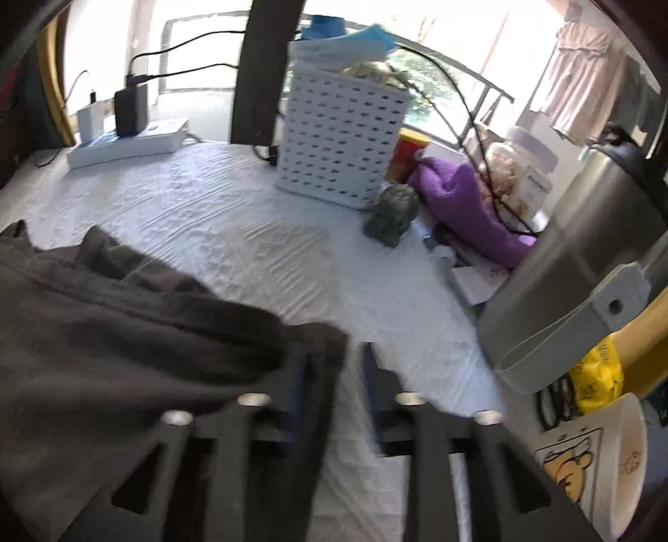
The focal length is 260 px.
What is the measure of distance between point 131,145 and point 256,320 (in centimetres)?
29.7

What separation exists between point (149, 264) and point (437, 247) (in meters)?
0.211

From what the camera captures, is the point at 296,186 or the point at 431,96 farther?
the point at 431,96

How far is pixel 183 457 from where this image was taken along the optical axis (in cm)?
4.9

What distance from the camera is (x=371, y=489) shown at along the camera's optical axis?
0.300 ft

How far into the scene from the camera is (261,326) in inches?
4.64

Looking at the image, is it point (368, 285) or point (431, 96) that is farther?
point (431, 96)

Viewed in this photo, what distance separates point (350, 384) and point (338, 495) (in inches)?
2.31

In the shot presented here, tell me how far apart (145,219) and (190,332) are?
0.126 metres

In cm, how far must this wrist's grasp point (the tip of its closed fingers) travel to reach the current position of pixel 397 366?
3.8

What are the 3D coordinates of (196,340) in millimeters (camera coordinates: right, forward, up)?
(-63, 107, -26)

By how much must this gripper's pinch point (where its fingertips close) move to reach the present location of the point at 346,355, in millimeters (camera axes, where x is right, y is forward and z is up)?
(7, 5, -1)

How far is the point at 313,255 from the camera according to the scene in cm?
17.6

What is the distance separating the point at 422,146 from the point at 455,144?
1854 millimetres

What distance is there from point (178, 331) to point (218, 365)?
1.03 inches

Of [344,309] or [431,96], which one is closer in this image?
[344,309]

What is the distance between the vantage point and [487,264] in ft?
0.649

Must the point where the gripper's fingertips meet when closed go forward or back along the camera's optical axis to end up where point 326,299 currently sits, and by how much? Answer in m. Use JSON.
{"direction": "forward", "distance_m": 0.027}

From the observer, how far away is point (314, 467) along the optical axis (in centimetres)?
9.3

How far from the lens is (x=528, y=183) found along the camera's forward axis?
173 millimetres

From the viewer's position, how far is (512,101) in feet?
3.760

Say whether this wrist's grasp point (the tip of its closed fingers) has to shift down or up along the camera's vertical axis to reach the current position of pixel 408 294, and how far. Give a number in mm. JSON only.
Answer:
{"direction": "up", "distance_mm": 30}

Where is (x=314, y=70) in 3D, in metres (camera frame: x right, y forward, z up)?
(-0.012, 0.138, 0.156)

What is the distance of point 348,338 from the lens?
0.140 m

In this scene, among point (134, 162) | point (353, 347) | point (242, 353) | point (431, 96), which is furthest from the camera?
point (431, 96)

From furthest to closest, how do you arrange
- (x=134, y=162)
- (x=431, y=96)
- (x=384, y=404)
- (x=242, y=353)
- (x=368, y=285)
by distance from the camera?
(x=431, y=96) → (x=134, y=162) → (x=368, y=285) → (x=242, y=353) → (x=384, y=404)

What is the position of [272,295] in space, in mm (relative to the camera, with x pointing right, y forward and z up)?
(-35, 149, -6)
